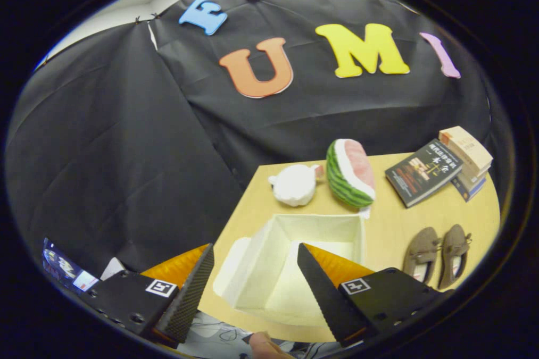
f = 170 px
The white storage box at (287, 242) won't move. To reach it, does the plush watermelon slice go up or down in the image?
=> down
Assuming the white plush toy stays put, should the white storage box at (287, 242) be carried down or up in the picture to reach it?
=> up
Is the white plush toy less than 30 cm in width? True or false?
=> true
